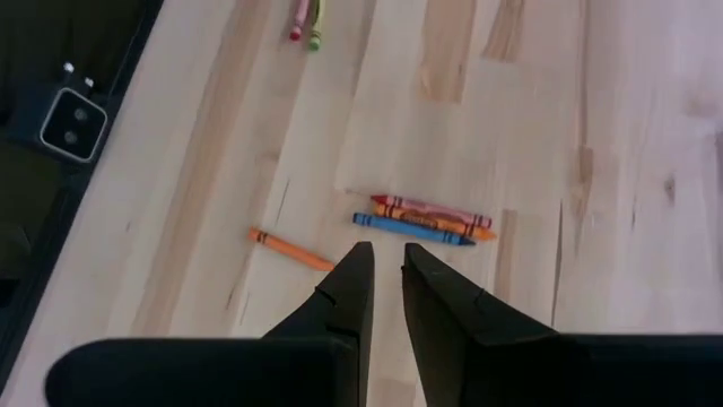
Does the end effector need a leftward or rightward shift to align with the orange crayon located at <408, 215>?
Options: left | right
-> right
How far must the jaws travel forward to reach the level of the blue crayon located at <365, 219>?
Options: 153 millimeters | 101 millimeters | 67 millimeters
-> 153 millimeters
Do you know how far the fingertips are from the red crayon located at <437, 210>?
Options: 171 millimeters | 110 millimeters
-> 171 millimeters
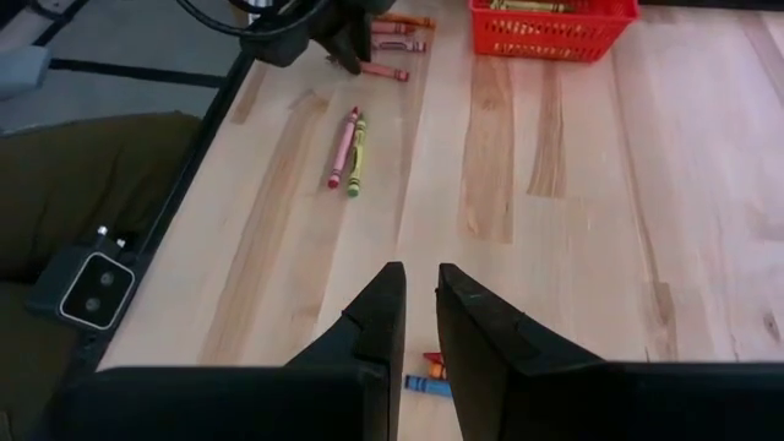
How far must the jaws travel forward to reach the level of the blue crayon located at <418, 384>?
Options: 61 millimeters | 279 millimeters | 101 millimeters | 168 millimeters
-> 101 millimeters
